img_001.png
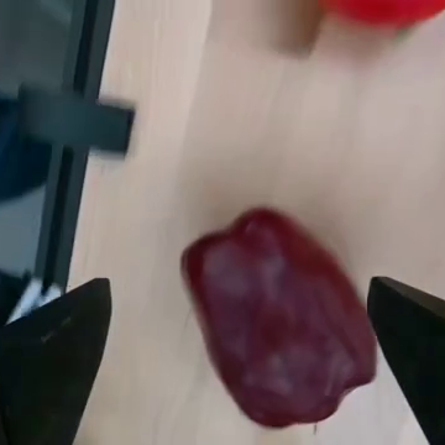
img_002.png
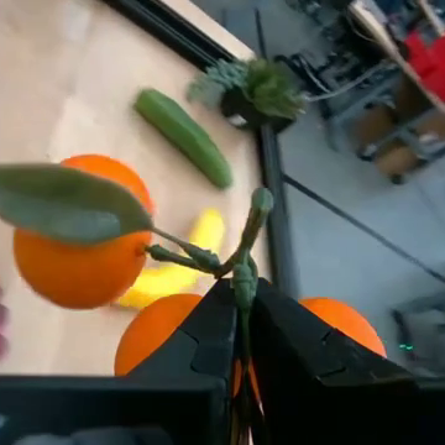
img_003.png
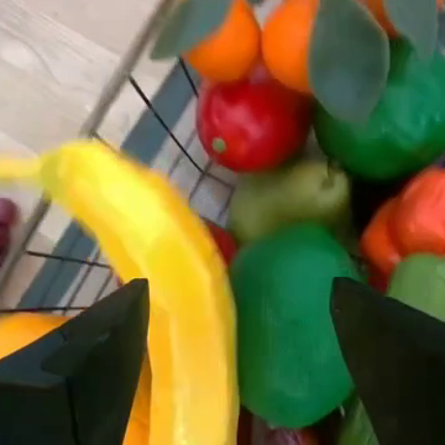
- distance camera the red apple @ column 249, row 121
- Depth: 18.7 centimetres.
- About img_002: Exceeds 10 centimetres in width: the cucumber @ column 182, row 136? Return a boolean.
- false
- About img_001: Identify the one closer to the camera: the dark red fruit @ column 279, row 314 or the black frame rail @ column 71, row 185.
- That would be the dark red fruit.
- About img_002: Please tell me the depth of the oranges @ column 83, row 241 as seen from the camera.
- Maybe 10.2 centimetres.
